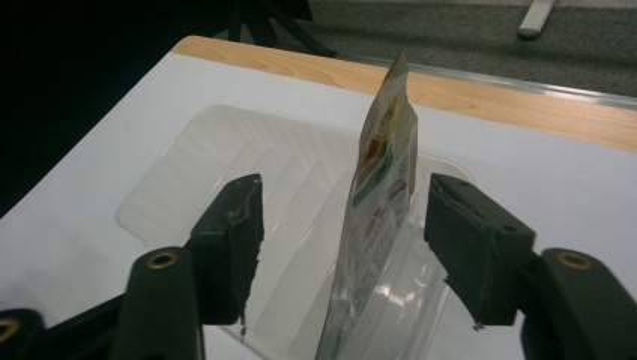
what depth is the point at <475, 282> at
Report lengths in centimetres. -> ~7.6 centimetres
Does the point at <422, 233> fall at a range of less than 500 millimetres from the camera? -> yep
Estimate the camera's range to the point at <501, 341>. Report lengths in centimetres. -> ~21.2 centimetres
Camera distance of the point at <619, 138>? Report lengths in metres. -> ~0.277 metres
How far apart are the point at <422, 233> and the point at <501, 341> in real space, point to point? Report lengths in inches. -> ~3.4 inches
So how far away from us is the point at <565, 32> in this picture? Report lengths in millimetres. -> ~1096 millimetres
